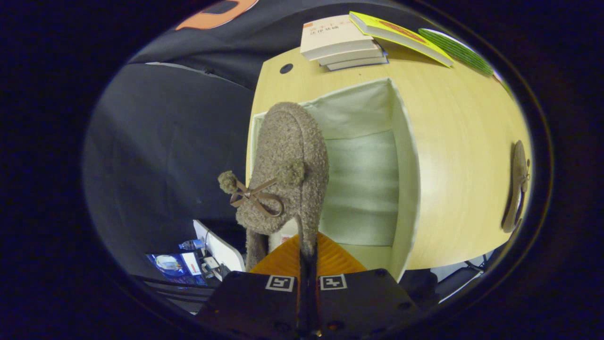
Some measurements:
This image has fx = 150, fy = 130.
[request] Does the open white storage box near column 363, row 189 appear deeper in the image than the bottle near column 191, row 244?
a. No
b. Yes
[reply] a
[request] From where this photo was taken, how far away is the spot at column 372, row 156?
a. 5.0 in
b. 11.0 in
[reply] b
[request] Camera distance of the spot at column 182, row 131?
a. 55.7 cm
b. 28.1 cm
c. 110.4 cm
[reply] a
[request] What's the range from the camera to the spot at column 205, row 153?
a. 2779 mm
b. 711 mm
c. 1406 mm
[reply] b
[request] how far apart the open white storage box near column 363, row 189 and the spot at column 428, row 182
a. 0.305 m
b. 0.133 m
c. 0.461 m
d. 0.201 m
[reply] b
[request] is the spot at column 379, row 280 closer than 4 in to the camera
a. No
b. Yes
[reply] b
